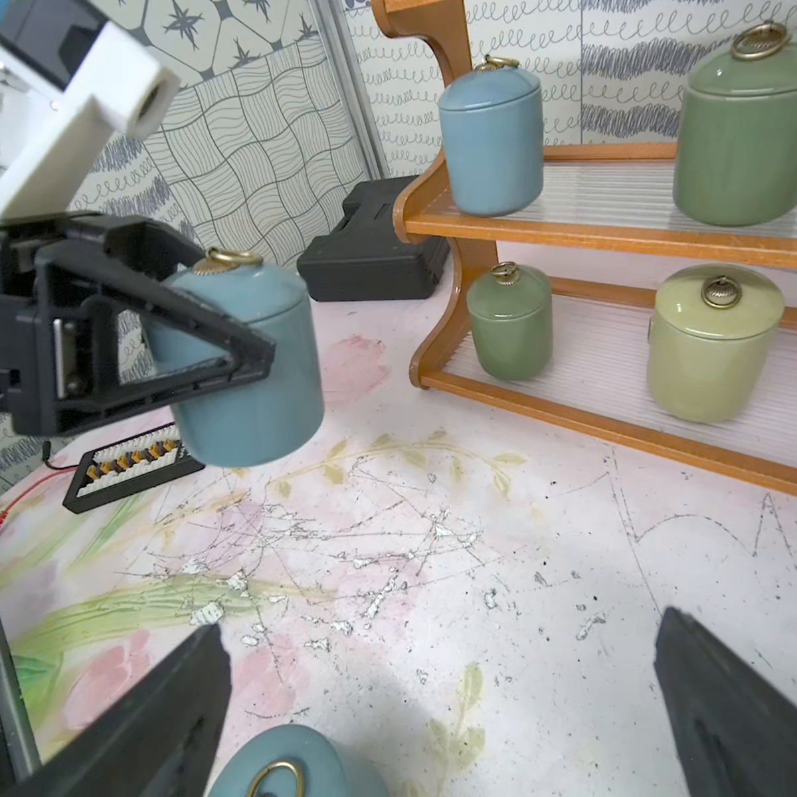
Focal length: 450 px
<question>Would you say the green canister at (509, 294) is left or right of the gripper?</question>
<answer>right</answer>
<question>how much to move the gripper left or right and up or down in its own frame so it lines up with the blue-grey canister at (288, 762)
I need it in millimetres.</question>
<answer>left by 69 millimetres; down by 142 millimetres</answer>
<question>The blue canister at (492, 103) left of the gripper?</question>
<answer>no</answer>
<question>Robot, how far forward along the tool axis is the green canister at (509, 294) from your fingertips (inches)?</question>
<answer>12.2 inches</answer>
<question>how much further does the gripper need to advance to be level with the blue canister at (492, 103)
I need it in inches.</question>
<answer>11.2 inches</answer>
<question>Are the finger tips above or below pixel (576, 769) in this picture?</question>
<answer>above</answer>
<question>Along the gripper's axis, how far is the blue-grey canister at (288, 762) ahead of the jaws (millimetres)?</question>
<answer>47 millimetres</answer>
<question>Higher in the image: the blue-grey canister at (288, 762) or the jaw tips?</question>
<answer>the jaw tips</answer>
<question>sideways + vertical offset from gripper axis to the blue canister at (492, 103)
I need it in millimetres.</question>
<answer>right by 33 millimetres; up by 114 millimetres</answer>
